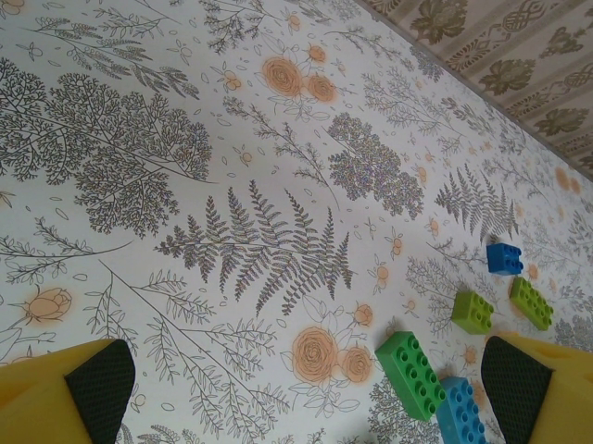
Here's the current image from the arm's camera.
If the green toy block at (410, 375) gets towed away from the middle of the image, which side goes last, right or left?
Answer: left
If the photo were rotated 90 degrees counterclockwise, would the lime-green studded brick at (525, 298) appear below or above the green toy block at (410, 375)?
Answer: above
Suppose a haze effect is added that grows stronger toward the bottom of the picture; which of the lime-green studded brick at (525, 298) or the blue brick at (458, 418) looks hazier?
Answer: the blue brick
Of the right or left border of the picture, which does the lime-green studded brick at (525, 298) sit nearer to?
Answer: right
